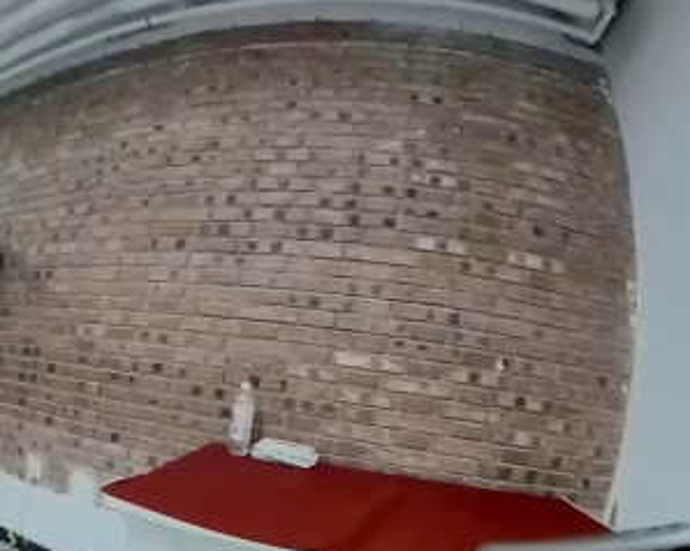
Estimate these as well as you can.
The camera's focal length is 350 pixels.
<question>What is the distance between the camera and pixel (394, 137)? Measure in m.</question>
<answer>1.329 m</answer>
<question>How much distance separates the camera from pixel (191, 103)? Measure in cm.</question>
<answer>140.4 cm</answer>
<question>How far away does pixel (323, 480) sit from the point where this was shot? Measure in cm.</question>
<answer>80.0 cm</answer>
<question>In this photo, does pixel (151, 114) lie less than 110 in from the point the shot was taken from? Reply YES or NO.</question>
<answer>YES</answer>
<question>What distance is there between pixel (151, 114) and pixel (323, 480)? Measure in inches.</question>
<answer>62.7 in</answer>
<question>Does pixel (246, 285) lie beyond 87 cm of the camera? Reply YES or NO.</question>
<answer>YES</answer>
